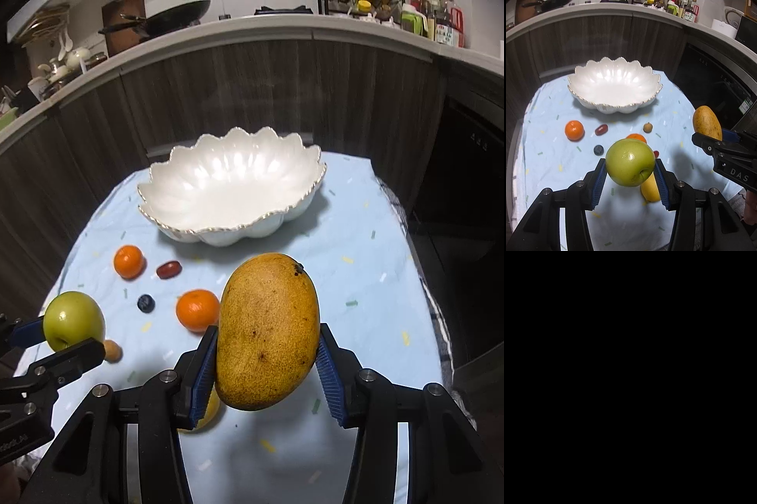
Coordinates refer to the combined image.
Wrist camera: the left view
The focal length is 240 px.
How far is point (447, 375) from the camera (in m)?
0.18
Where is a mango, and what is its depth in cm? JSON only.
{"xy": [267, 331], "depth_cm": 9.4}
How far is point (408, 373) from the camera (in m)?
0.19
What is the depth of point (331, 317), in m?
0.24
